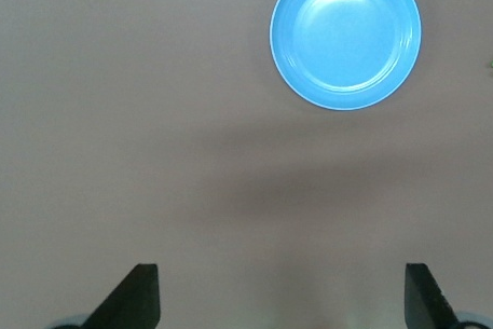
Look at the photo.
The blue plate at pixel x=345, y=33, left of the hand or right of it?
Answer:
Right
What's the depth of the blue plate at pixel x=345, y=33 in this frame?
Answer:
22.1 inches
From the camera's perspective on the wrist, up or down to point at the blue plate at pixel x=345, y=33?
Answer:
Up
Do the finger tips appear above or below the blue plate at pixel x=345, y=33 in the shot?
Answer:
Below
